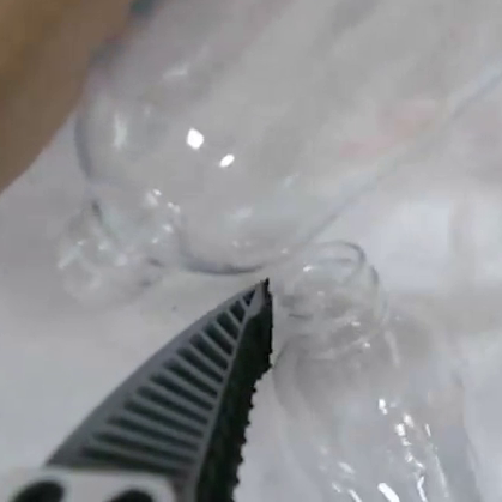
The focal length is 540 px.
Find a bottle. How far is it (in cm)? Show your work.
Location: (369, 393)
Edges: (277, 395), (449, 363)
Apparent span = √((449 − 277)² + (395 − 363)²) = 175 px
True span ≈ 4.6 cm
Distance = focal length × true span / apparent span = 540 × 4.6 / 175 = 14.2 cm
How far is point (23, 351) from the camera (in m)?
0.138
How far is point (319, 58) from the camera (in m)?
0.106
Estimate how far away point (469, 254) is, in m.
0.126
